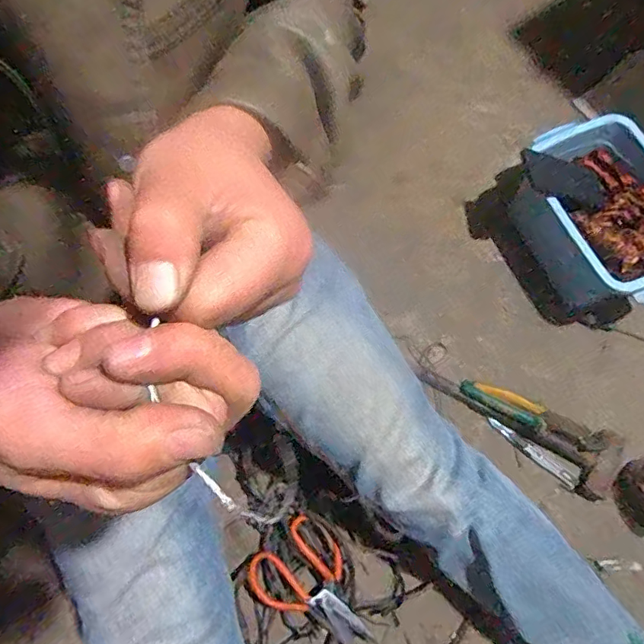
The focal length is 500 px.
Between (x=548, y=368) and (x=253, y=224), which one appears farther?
(x=548, y=368)

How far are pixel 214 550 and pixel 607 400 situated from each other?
0.63m

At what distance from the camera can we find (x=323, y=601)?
661 millimetres

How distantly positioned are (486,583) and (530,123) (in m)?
0.83

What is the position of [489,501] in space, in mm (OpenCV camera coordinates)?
(189, 202, 564)

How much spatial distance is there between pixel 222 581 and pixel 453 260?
63.6 centimetres

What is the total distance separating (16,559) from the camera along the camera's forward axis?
2.342 ft

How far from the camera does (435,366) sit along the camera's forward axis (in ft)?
2.65

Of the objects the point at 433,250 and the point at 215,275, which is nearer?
the point at 215,275

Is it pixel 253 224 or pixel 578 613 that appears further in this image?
pixel 578 613

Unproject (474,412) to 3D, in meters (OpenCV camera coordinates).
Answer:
(0.239, 0.141, 0.781)

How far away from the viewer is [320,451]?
571 millimetres

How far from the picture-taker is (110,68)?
21.4 centimetres

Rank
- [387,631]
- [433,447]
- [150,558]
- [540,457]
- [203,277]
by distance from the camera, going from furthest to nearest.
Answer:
[540,457] → [387,631] → [433,447] → [150,558] → [203,277]

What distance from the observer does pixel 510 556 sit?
56.2 centimetres

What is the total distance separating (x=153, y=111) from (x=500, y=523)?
54.1 cm

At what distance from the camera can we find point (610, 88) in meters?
1.10

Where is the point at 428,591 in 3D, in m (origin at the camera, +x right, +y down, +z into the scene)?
(0.148, 0.372, 0.691)

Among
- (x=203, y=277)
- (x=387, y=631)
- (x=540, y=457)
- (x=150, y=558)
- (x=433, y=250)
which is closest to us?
(x=203, y=277)

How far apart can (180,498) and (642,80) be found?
117.8 centimetres

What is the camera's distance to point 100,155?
8.95 inches

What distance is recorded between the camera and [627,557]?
71.0 cm

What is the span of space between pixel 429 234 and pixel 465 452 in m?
0.46
